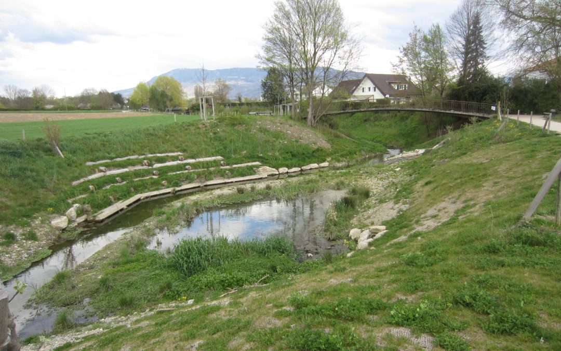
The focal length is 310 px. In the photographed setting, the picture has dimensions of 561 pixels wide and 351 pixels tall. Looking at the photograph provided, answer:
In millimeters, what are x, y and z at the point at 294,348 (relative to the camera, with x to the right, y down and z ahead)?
(197, 2378, 4293)

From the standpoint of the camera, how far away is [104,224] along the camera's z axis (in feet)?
50.8

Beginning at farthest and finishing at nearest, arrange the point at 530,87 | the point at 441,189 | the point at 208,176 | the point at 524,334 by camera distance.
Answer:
1. the point at 530,87
2. the point at 208,176
3. the point at 441,189
4. the point at 524,334

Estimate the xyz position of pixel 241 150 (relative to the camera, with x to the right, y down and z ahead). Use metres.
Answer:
(-3.55, -2.28, 28.53)

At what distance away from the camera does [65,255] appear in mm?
12227

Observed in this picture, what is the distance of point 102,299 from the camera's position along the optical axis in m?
8.55

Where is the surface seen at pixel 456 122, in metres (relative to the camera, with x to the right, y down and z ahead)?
(19.96, -6.00, 35.25)

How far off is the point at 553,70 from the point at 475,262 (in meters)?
25.5

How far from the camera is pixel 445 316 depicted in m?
4.36

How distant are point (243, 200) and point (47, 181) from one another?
10444 mm

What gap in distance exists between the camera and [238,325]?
5297mm

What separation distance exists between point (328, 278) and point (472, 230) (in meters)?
3.50

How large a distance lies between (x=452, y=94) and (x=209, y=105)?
38.7m

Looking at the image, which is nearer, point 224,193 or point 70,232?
point 70,232

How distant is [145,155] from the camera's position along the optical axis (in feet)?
77.8

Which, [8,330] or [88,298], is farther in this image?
[88,298]

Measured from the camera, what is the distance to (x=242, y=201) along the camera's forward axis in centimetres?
1794

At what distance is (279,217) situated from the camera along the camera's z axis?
14883mm

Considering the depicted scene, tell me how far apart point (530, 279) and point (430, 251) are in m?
1.93

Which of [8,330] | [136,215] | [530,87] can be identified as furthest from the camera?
[530,87]

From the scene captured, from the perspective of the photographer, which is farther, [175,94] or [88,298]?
[175,94]

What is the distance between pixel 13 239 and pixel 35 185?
4529 millimetres

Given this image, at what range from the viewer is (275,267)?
9.45m
